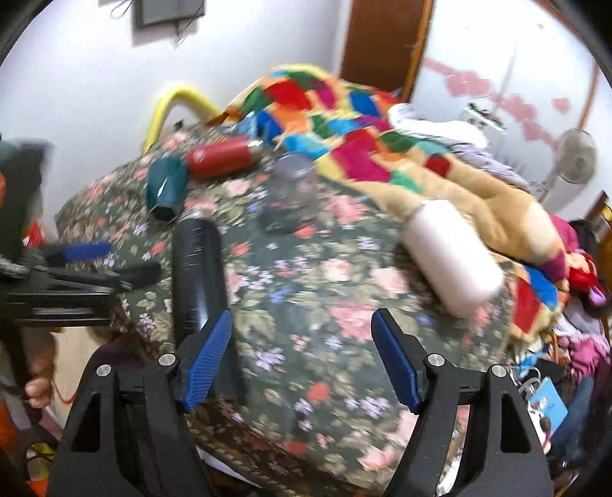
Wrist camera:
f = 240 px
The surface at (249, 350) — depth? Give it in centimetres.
around 22.8 cm
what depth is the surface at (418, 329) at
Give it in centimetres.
around 24.5 cm
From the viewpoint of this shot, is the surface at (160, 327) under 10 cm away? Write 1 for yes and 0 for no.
0
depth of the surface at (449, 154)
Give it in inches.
around 23.2 in
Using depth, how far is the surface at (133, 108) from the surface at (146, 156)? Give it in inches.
around 31.9 in
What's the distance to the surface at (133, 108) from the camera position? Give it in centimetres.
around 85.2 cm
